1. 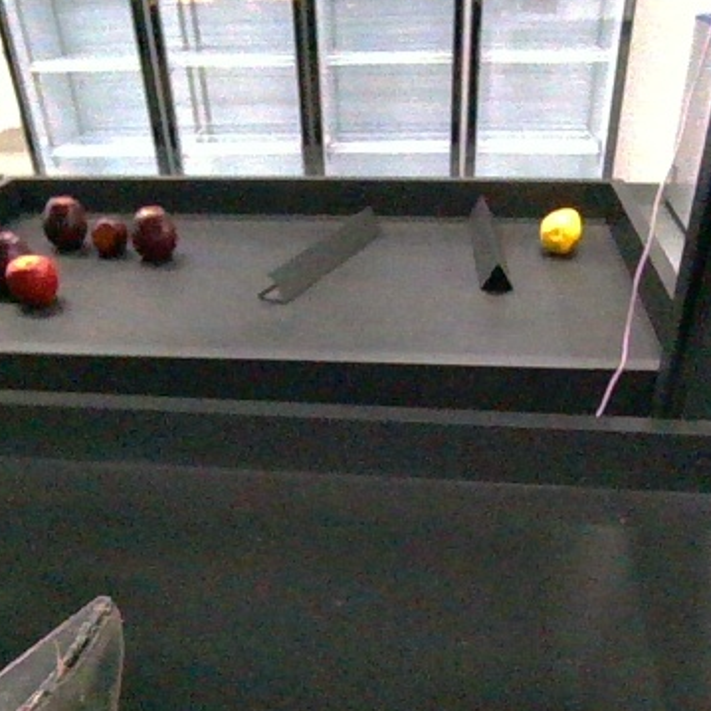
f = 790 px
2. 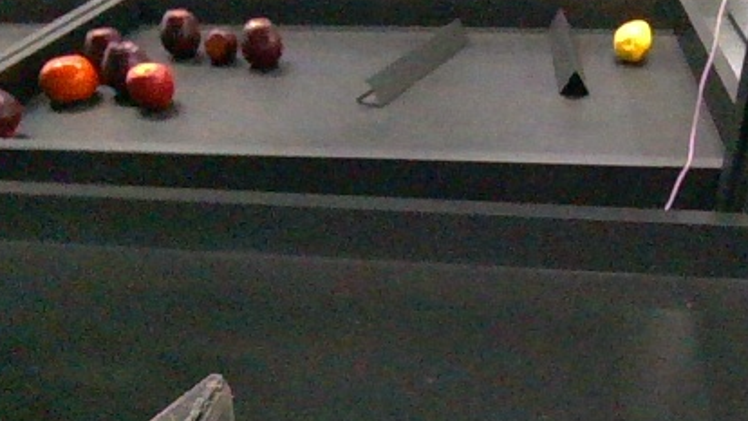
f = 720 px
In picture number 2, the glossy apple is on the left.
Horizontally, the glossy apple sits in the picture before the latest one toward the left.
